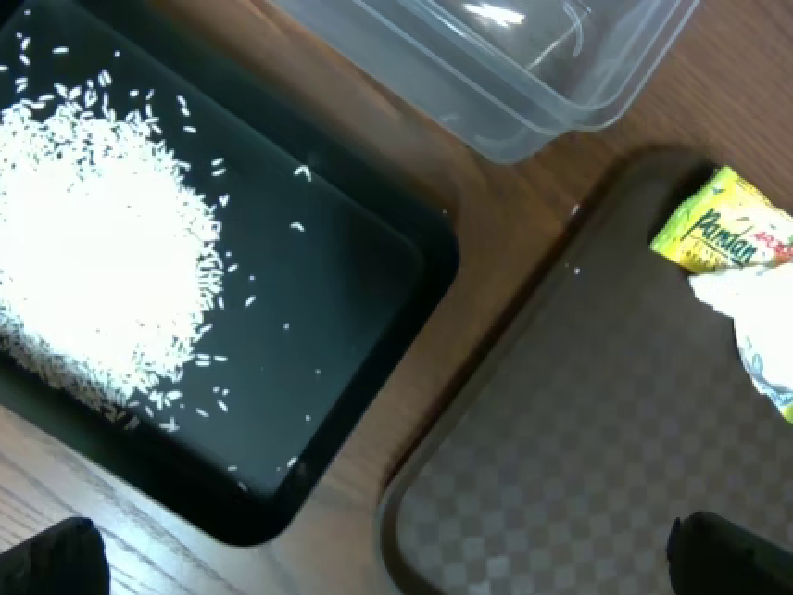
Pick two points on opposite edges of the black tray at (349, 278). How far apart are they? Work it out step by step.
Actual span: about 20.7 cm
Opposite edges: (1, 403), (218, 56)
Span in pixels = sqrt((218 - 1)^2 + (403 - 56)^2) = 409 px
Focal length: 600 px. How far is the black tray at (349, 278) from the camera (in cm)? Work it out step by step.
Distance = focal length * actual span / span in pixels = 600 * 20.7 / 409 = 30.4 cm
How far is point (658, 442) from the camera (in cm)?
34.4
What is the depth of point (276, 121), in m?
0.318
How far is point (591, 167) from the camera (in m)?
0.350
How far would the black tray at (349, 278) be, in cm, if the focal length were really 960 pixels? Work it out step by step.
Distance = focal length * actual span / span in pixels = 960 * 20.7 / 409 = 48.6 cm
